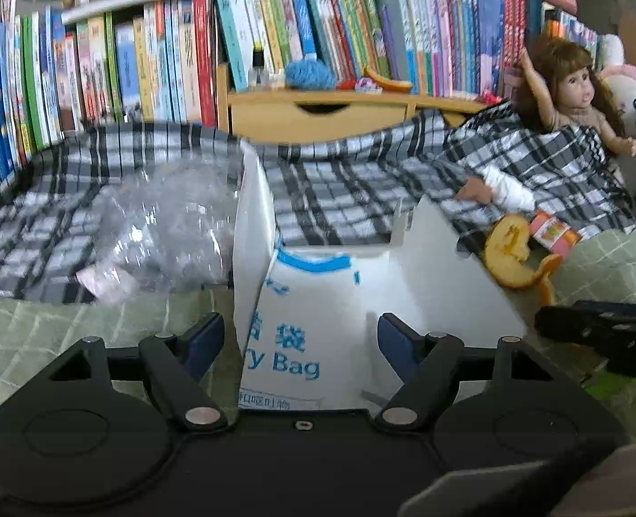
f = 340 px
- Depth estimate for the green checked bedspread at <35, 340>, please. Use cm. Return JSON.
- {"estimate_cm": 14}
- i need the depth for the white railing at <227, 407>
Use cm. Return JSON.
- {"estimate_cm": null}
